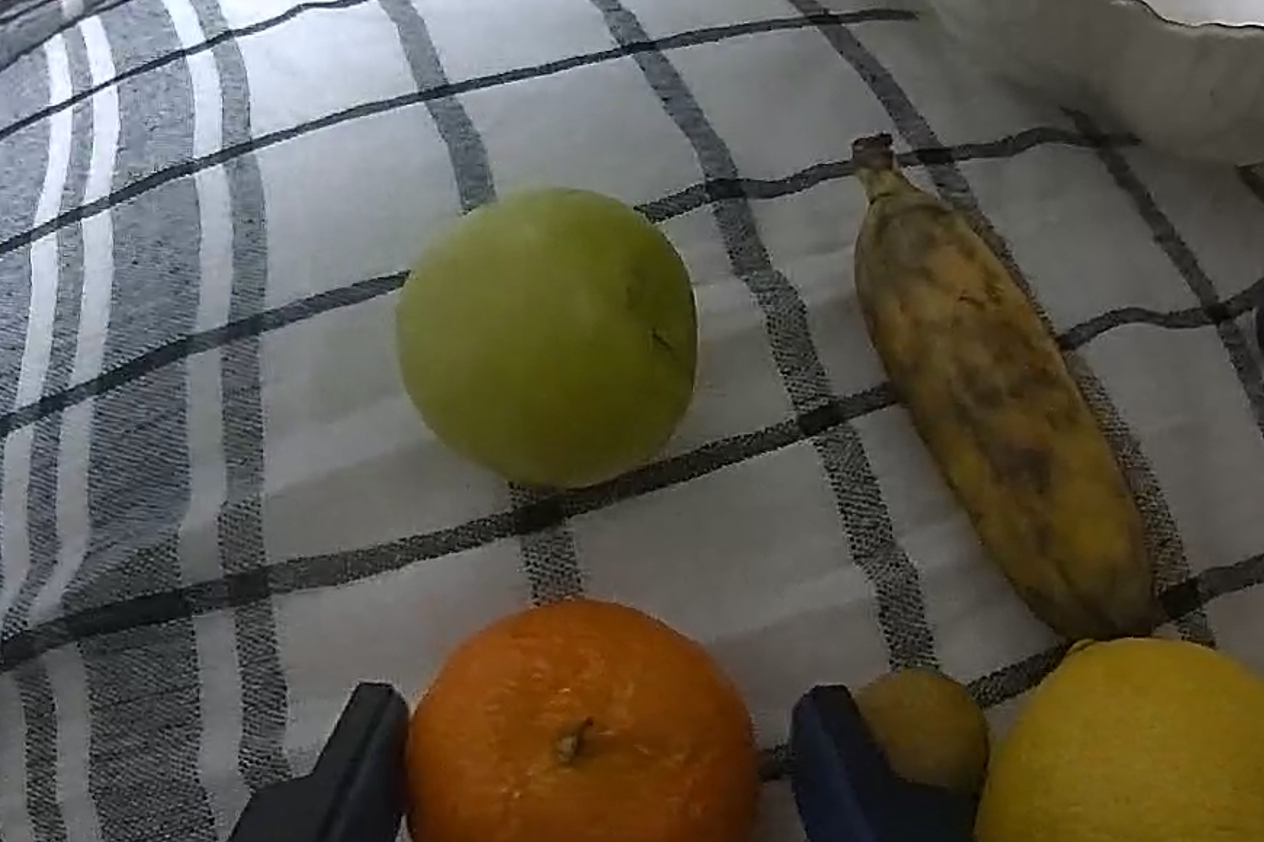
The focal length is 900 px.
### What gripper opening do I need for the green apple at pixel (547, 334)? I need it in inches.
~1.9 in

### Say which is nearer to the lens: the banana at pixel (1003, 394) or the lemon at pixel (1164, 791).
the lemon

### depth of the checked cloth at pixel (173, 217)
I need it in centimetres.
~19.7 cm

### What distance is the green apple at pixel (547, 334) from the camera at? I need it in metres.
~0.124 m

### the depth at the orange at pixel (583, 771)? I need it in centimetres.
~9.6 cm

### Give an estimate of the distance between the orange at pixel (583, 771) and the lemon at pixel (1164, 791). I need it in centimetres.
~6.8 cm

